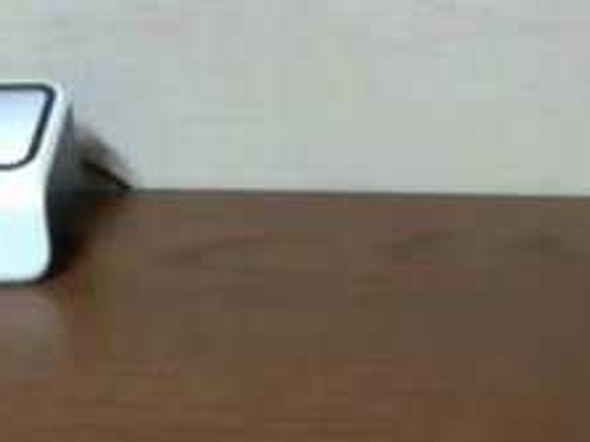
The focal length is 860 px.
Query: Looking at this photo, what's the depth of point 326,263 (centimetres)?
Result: 52.2
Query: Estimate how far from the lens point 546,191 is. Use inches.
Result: 23.7
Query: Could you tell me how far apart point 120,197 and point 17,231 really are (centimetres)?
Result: 13.2
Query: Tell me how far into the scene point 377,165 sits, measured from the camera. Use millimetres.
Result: 610
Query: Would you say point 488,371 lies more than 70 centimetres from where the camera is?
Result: No
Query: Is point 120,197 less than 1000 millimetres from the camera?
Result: Yes
